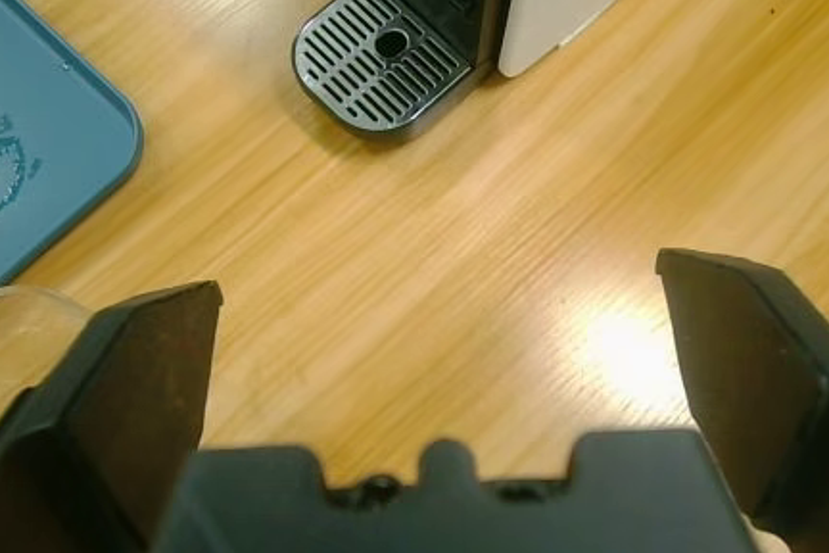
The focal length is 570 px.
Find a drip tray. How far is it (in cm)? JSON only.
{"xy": [373, 62], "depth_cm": 31.1}
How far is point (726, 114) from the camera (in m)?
0.341
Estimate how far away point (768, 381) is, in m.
0.084
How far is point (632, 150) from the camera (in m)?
0.334
